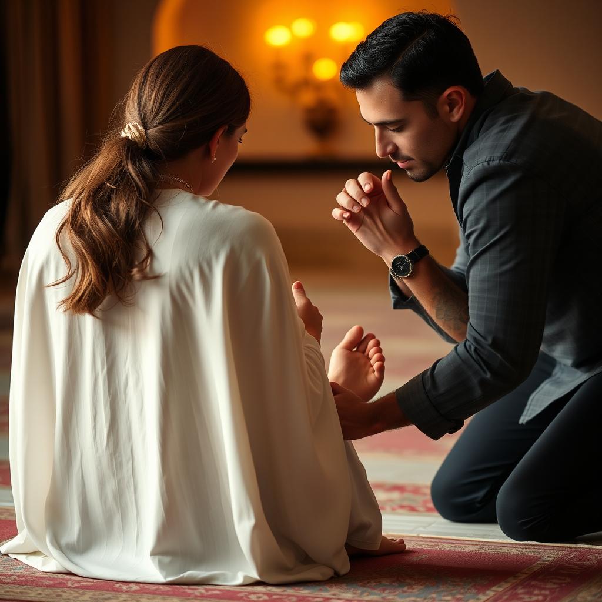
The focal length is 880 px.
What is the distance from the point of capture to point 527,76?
9062mm

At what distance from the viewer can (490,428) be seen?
2.61 metres

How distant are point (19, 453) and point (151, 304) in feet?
1.55

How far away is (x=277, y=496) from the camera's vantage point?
177 cm

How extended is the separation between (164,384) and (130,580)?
411 millimetres

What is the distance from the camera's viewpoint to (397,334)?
5961mm

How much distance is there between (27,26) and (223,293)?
28.2ft

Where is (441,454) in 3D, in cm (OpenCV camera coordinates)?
(53, 58, 334)

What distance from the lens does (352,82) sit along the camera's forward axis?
84.5 inches

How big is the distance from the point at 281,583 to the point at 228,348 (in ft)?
1.58

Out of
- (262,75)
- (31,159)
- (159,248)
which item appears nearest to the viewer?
(159,248)

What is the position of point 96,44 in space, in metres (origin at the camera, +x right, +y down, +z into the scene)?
(-2.44, -3.05, 10.52)

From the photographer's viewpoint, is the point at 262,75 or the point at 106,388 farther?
the point at 262,75

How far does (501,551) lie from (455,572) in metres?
0.25

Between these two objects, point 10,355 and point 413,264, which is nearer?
point 413,264

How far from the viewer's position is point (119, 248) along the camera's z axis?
168 cm

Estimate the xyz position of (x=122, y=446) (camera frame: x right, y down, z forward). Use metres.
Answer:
(-0.36, 0.29, 1.76)

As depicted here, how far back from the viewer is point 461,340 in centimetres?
247

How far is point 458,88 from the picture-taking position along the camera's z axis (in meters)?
2.12

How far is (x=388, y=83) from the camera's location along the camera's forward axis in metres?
2.09

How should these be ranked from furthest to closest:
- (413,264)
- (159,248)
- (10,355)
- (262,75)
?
(262,75), (10,355), (413,264), (159,248)

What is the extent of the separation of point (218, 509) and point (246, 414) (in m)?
0.20

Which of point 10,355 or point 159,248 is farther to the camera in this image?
point 10,355
